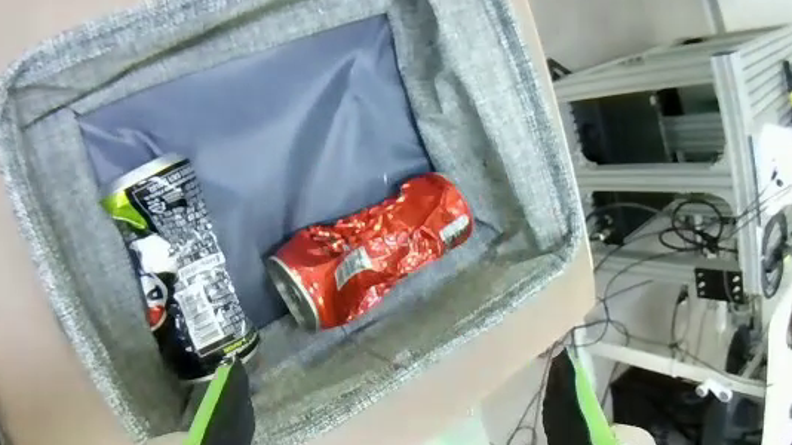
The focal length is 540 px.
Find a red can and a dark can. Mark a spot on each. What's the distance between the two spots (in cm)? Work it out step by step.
Red can: pixel (371, 249), depth ~ 30.8 cm
Dark can: pixel (184, 267), depth ~ 25.8 cm
Gap across the image ~ 9.4 cm
Depth gap = 30.8 - 25.8 = 5.0 cm
Straight-line distance = sqrt(gap across the image**2 + depth gap**2) = sqrt(9.4**2 + 5.0**2) = 10.6 cm
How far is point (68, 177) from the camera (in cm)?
25.4
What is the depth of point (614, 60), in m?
1.846
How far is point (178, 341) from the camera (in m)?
0.258
